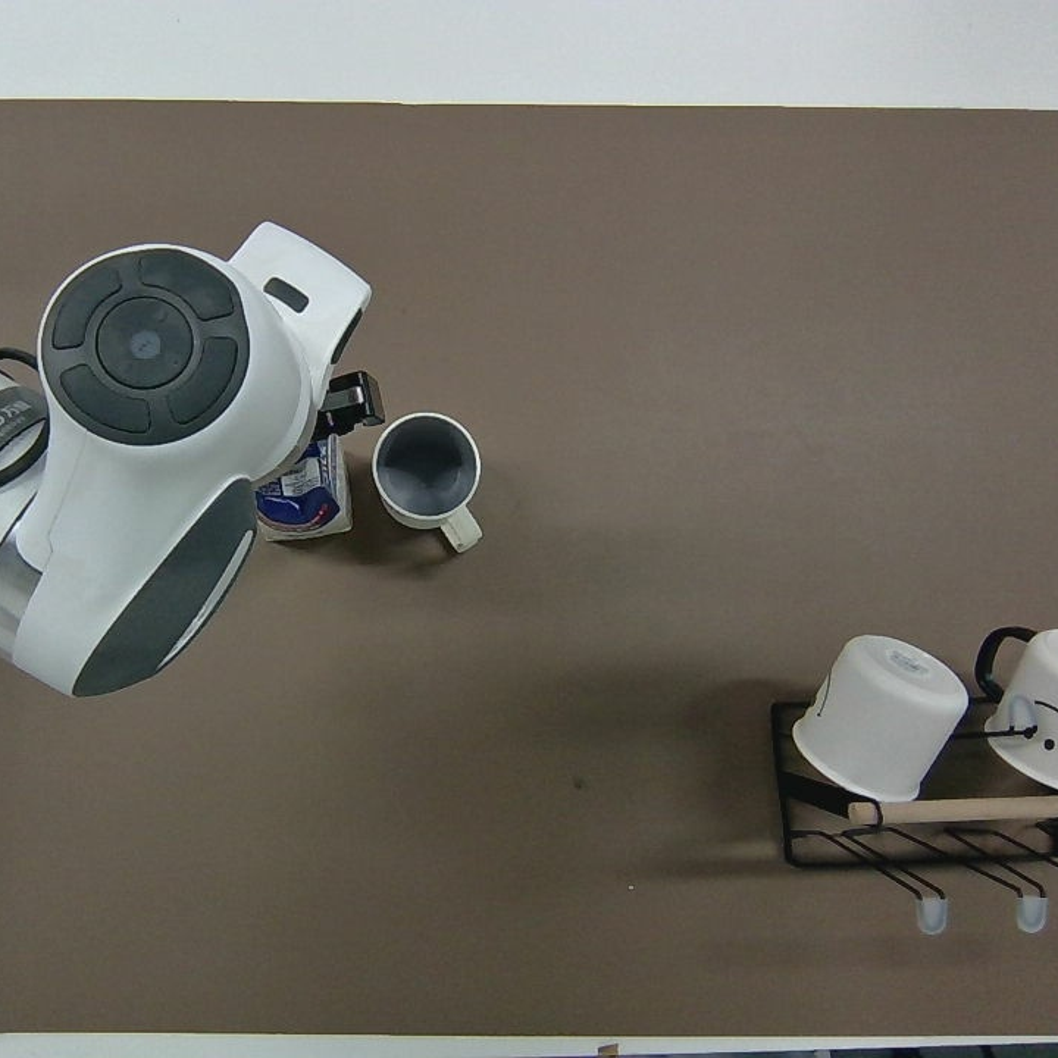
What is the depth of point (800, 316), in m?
0.878
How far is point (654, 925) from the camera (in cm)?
81.7
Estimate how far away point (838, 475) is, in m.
0.857
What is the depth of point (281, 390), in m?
0.379
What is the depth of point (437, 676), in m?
0.842
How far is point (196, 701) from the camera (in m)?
0.842
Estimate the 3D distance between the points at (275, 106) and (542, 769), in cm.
62.1
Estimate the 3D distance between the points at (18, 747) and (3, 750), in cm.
1.2
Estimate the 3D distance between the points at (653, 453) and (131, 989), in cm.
62.0
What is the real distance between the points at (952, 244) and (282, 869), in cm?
78.6
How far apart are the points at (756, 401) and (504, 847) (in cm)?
43.6
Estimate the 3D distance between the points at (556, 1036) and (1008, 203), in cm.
81.1
